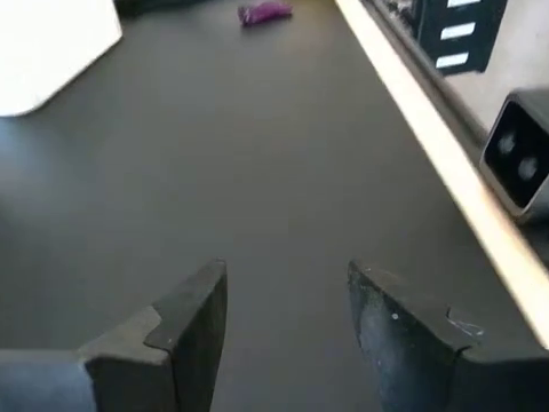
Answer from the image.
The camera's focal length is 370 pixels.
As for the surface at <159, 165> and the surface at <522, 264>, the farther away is the surface at <159, 165>.
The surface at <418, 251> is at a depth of 7.2 in.
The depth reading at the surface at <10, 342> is 7.0 in.
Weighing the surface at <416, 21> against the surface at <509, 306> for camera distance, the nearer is the surface at <509, 306>.
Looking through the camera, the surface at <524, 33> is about 76.4 in away.
